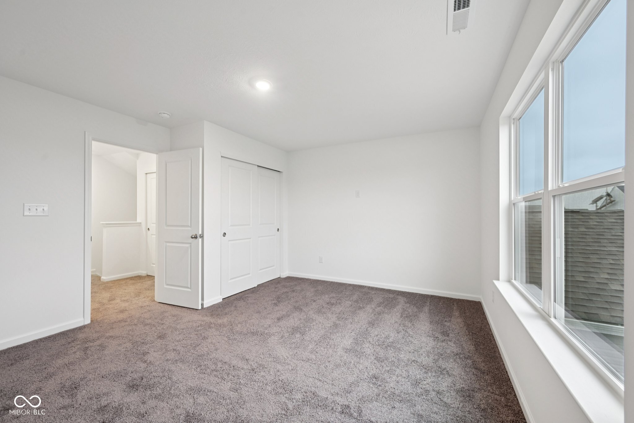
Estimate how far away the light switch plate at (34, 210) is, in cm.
238.4
